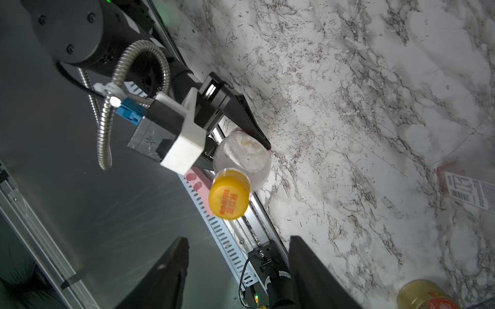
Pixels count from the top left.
> Is it an upward or downward move in the gripper's image to point at the orange-yellow cap?
Up
> If the gripper moves 5 centimeters in the direction it points, is it still short of the orange-yellow cap, or not? Write 1 for yes and 0 for no.
0
> How big is the gap between the gripper tips and the bottle at pixel (241, 158) (cm)?
9.0 centimeters
> How far do I need to slide sideways to line up with the orange-yellow cap (cm)?
Left 0.8 centimeters
